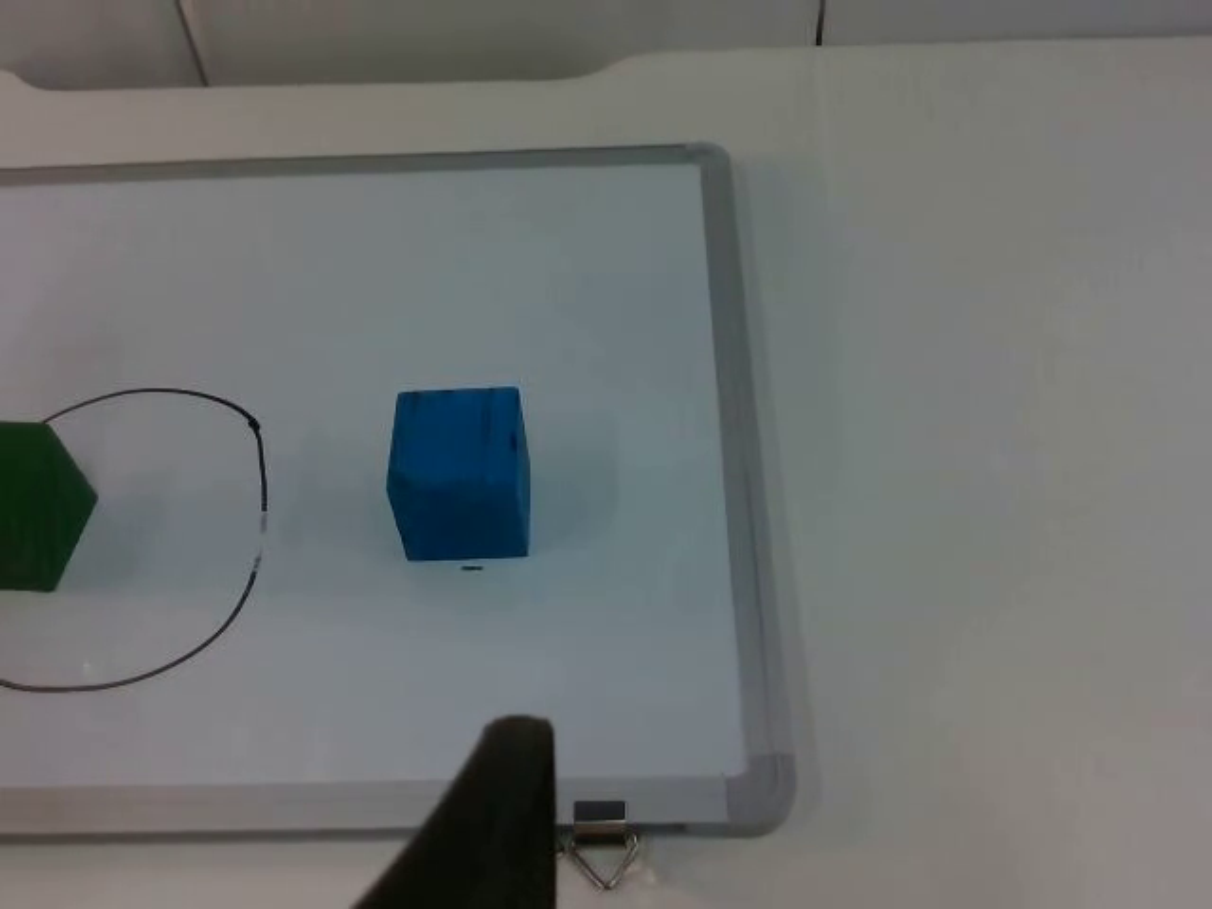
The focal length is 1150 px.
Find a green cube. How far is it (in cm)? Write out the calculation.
Location: (48, 500)
Edge pixels: (48, 427), (48, 589)
Size in the image = 589 − 427 = 162 px
Real size ≈ 6.5 cm
Distance from the camera = focal length × real size ÷ size in the image = 1150 × 6.5 ÷ 162 = 46.1 cm
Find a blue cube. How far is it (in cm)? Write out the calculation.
Location: (461, 463)
Edge pixels: (454, 391), (461, 559)
Size in the image = √((461 − 454)² + (559 − 391)²) = 168 px
Real size ≈ 6.7 cm
Distance from the camera = focal length × real size ÷ size in the image = 1150 × 6.7 ÷ 168 = 45.9 cm
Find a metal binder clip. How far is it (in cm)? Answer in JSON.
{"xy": [599, 822], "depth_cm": 38.8}
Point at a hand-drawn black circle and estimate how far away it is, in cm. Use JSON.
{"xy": [186, 392], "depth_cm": 53.4}
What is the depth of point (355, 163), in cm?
63.9
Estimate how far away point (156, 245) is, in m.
0.605
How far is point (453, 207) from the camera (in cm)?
61.1
